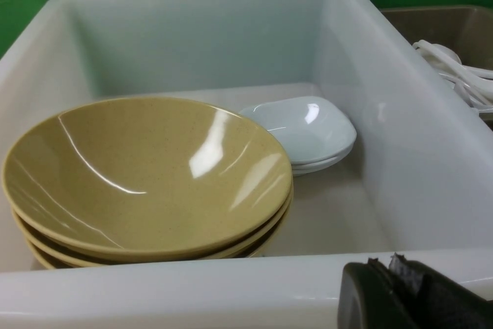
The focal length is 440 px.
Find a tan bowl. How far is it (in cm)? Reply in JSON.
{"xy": [146, 177], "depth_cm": 43.8}
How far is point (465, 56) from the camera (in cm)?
65.6
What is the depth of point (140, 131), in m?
0.442
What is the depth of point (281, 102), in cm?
55.2
